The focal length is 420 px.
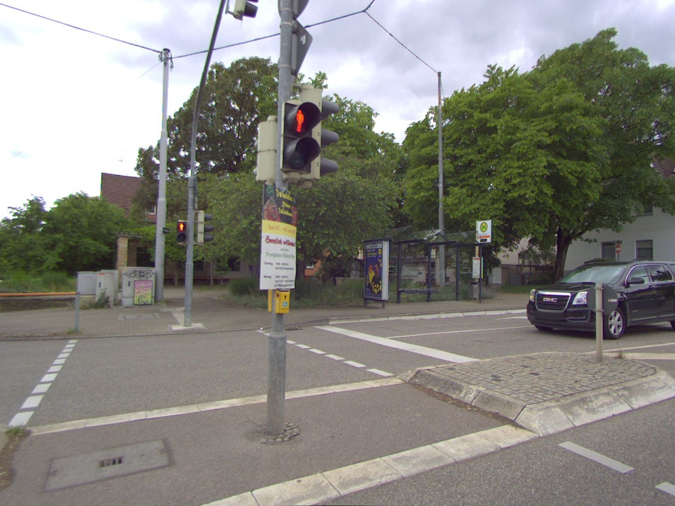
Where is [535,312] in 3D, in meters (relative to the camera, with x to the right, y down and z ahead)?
(4.57, 1.31, 9.58)

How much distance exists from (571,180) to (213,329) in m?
18.3

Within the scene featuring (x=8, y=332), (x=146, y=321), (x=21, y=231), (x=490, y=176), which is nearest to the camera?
(x=8, y=332)

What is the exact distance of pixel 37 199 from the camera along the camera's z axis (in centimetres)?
2241

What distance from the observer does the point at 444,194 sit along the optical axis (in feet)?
68.9

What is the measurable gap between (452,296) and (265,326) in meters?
9.99

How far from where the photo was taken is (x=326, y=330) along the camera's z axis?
9971 millimetres

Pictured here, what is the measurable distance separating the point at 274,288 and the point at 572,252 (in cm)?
3753

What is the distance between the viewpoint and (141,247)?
2814 centimetres

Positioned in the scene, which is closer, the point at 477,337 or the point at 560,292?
the point at 477,337

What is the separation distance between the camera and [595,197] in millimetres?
24233

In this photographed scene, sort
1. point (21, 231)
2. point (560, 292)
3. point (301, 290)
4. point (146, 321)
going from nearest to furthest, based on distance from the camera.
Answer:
point (560, 292), point (146, 321), point (301, 290), point (21, 231)

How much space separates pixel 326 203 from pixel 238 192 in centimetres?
306

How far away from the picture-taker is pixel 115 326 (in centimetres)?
1052

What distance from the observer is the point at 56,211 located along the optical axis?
80.1 ft

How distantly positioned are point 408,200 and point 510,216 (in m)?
5.81

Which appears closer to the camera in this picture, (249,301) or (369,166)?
(249,301)

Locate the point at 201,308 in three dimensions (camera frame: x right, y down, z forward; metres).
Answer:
(-4.50, 1.78, 13.72)

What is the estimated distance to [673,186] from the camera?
25.7m

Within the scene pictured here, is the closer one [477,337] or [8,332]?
[477,337]

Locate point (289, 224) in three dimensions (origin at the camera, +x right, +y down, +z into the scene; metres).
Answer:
(-0.45, -0.26, 3.83)

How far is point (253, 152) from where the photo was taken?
381 cm

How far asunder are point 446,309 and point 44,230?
2134 centimetres
